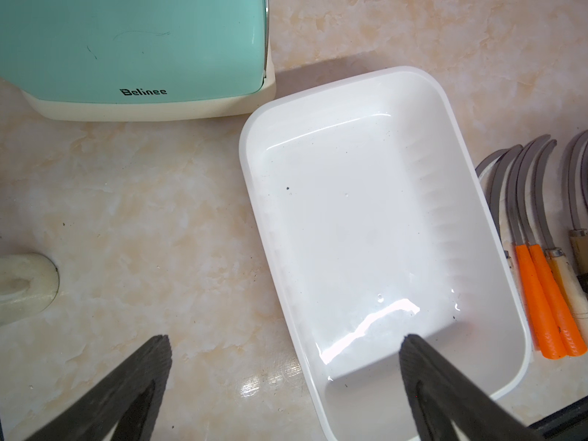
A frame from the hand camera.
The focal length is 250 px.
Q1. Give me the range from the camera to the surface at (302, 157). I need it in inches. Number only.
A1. 13

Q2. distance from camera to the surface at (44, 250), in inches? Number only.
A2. 10

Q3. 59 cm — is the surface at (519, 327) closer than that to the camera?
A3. Yes.

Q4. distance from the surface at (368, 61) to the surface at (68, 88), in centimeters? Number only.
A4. 36

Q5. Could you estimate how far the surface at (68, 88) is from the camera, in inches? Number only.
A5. 9

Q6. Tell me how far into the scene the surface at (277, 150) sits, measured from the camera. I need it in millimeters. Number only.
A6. 314

